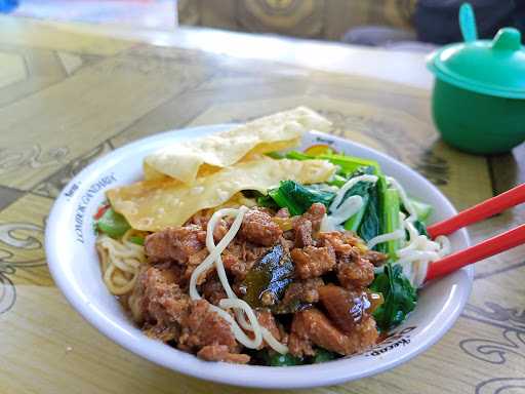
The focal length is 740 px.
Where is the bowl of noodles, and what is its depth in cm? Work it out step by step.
Pixel: (258, 254)
Edge pixels: (46, 233), (471, 276)
Apparent size = √((471 - 46)² + (276 - 233)²) = 427 px
True size ≈ 18.8 cm
Depth = focal length · true size / apparent size = 740 · 18.8 / 427 = 32.6 cm
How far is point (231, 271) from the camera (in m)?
0.314
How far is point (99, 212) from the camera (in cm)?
36.6
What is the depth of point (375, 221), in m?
0.358
